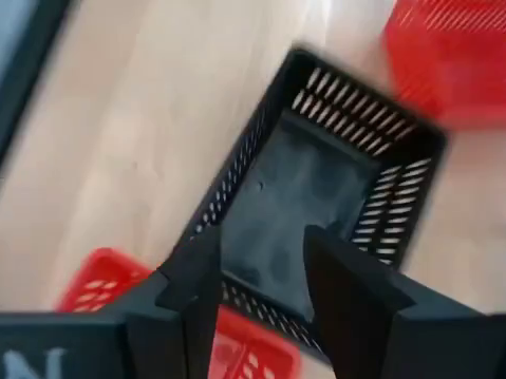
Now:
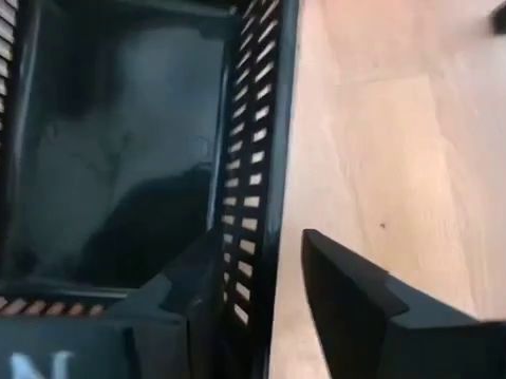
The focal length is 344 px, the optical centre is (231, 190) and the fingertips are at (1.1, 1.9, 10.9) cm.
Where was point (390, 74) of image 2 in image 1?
[455, 236]
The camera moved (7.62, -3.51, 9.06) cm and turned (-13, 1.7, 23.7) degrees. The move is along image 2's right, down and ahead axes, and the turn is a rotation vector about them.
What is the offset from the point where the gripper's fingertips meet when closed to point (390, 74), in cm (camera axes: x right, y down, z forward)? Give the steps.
Match in image 1: (455, 236)
Lens distortion: small, but there's too little parallax to triangulate reliably
Depth ~ 15.8 cm
Right of the camera = (x - centre x) * depth / focal length = (390 - 231) * 15.8 / 344 = 7.3 cm
Down from the camera = (y - centre y) * depth / focal length = (74 - 190) * 15.8 / 344 = -5.3 cm
Offset = (right, down, depth) - fingertips = (7.3, -5.3, 15.8) - (1.1, 1.9, 10.9) = (6.2, -7.2, 4.9) cm
Would the fingertips close on that exact spot? no
